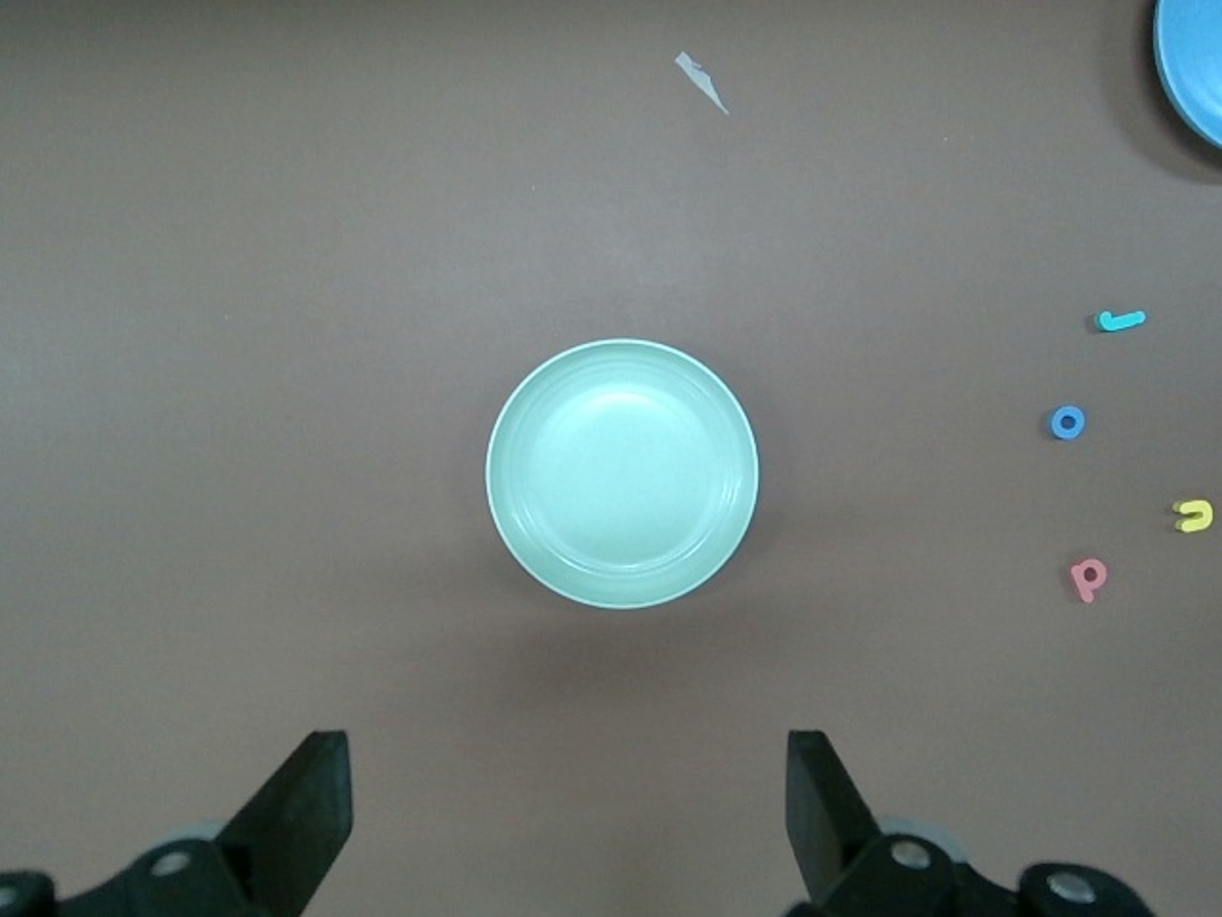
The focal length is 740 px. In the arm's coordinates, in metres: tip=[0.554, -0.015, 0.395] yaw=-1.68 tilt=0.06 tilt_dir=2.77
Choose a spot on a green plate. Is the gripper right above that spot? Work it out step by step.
Green plate: pixel (621, 449)
Going straight down, the gripper lands at: (611, 474)
Gap right in the picture ≈ 0.008 m
Gap up in the picture ≈ 0.018 m
Picture right, in the arm's axes = (cos(yaw), sin(yaw)) = (cos(-1.68), sin(-1.68)) = (-0.109, -0.994)
Picture up, in the arm's axes = (-sin(yaw), cos(yaw)) = (0.994, -0.109)
Move = gap right × picture right + gap up × picture up = 0.008 × (-0.109, -0.994) + 0.018 × (0.994, -0.109) = (0.017, -0.010) m
New position = tip + move = (0.554, -0.015) + (0.017, -0.010) = (0.571, -0.025) m
Distance to move = √(0.017² + (-0.010)²) = 0.01972 m
Lined up (within 0.02 m)? 0.01972 < 0.02, so yes
